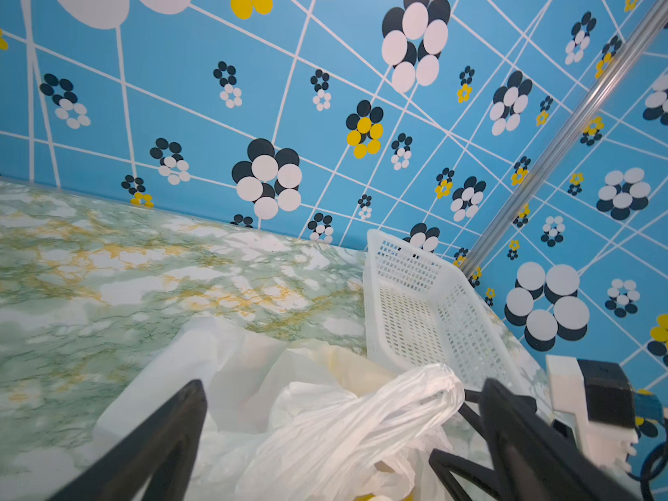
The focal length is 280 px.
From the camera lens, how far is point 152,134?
50.2 cm

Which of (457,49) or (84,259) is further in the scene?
(457,49)

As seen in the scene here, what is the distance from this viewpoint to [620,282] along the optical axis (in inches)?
25.14

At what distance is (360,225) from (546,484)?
70.5 cm

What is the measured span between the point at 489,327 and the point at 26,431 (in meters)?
0.63

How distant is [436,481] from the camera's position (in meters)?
0.24

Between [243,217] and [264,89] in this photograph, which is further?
[243,217]

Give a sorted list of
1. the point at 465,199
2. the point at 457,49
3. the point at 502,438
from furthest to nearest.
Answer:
the point at 465,199 > the point at 457,49 > the point at 502,438

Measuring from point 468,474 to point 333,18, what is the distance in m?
0.61

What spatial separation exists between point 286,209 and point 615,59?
0.91m

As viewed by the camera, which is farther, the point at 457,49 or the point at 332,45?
the point at 457,49

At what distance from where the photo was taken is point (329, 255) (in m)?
0.69

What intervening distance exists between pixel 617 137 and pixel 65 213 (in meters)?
1.17

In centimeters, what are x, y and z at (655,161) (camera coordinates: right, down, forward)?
(73.0, -18.8, 60.2)

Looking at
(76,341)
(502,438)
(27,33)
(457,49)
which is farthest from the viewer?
(457,49)

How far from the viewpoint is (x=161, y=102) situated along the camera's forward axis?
47.8cm

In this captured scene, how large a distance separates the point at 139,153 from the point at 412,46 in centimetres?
55.8

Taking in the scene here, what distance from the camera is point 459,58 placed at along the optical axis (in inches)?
22.57

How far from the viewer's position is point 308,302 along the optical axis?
0.53m

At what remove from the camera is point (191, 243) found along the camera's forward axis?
1.701 feet

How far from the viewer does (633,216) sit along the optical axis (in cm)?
62.7

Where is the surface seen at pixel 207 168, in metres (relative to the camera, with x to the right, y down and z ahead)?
(-0.255, -0.158, 0.564)

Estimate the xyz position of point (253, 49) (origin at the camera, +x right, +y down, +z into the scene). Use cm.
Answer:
(-14.0, -32.8, 46.9)
